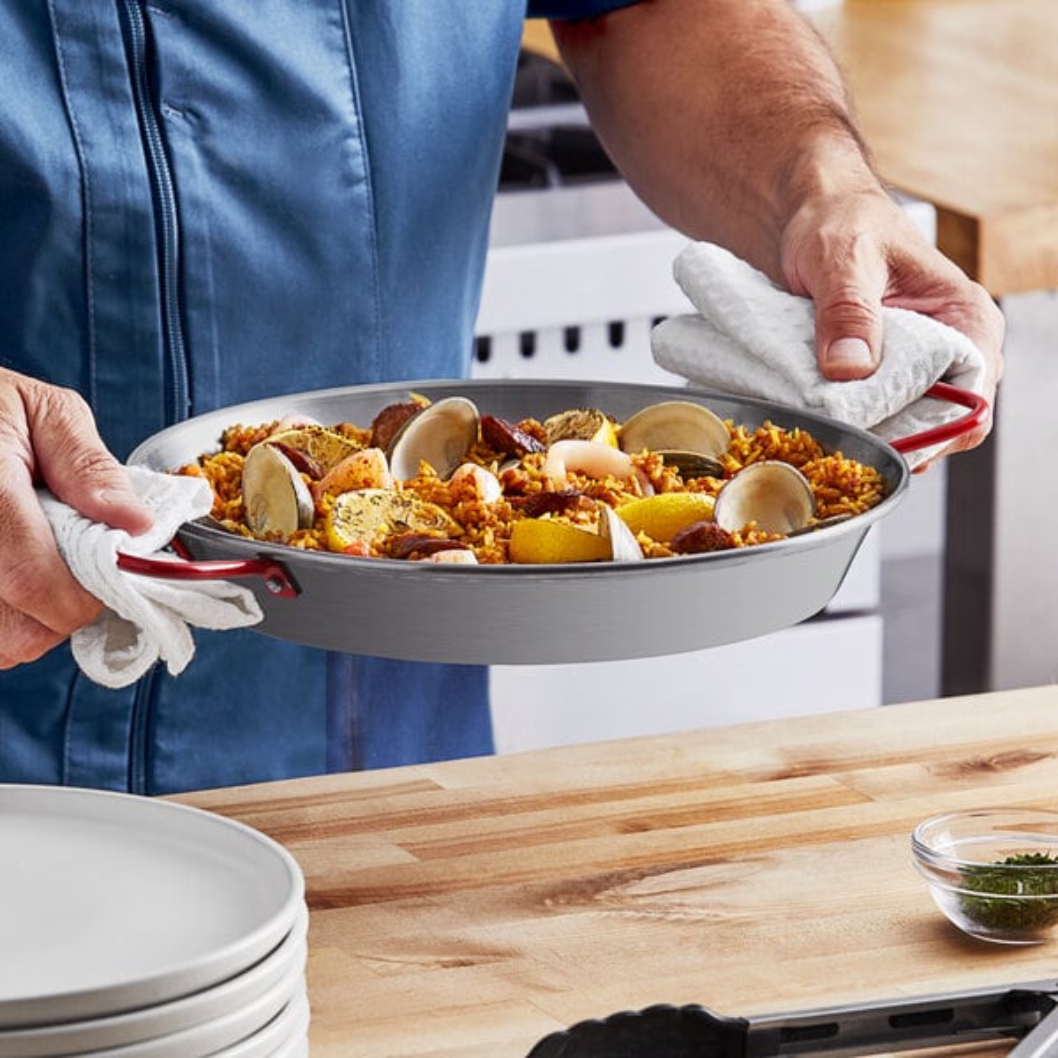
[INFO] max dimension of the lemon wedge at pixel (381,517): 0.05 m
